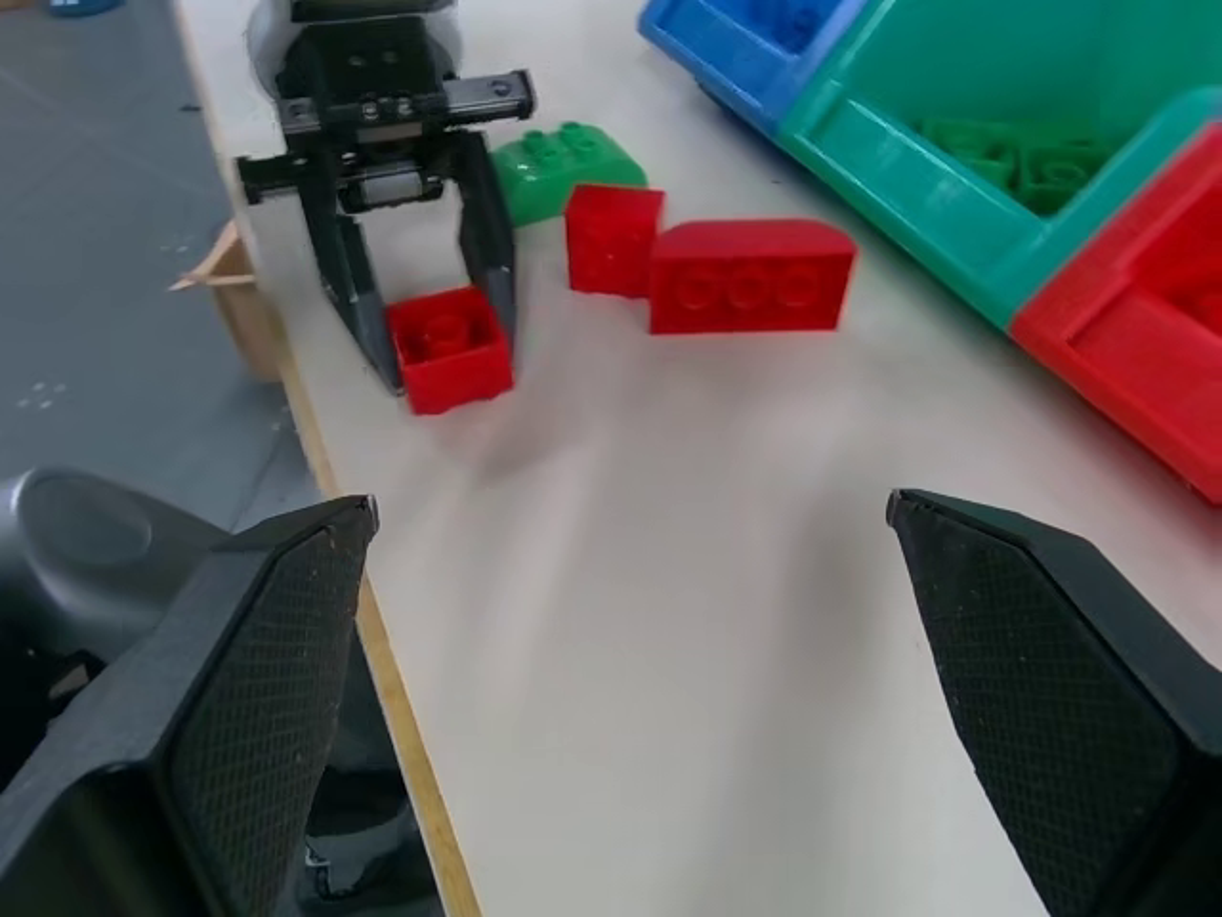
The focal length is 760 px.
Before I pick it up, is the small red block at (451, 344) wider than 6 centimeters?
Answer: No.
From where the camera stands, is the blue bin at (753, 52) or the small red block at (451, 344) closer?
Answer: The small red block.
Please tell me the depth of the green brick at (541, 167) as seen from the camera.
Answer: 28.4 centimeters.
